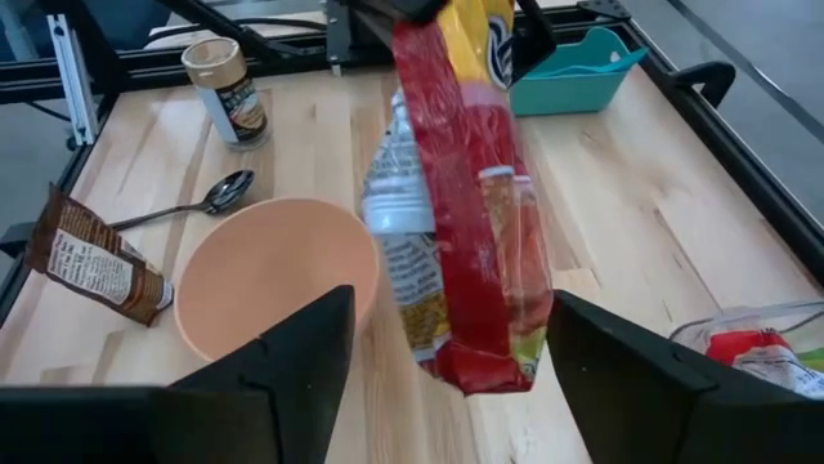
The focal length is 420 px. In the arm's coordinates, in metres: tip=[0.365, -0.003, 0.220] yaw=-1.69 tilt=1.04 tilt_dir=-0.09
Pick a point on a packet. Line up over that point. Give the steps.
Packet: at (465, 221)
Where the gripper would land: (452, 304)
Offset right in the picture: about 0.002 m
Offset up in the picture: about 0.003 m
Picture right, in the arm's axes = (cos(yaw), sin(yaw)) = (cos(-1.69), sin(-1.69)) = (-0.119, -0.993)
Picture up, in the arm's axes = (-sin(yaw), cos(yaw)) = (0.993, -0.119)
Move = offset right * picture right + offset up * picture up = 0.002 * (-0.119, -0.993) + 0.003 * (0.993, -0.119) = (0.003, -0.002) m
Target = tip + move = (0.365, -0.003) + (0.003, -0.002) = (0.368, -0.005) m
Distance to move = sqrt(0.003^2 + (-0.002)^2) = 0.004 m
Already lined up (within 0.02 m)? 0.004 < 0.02, so yes
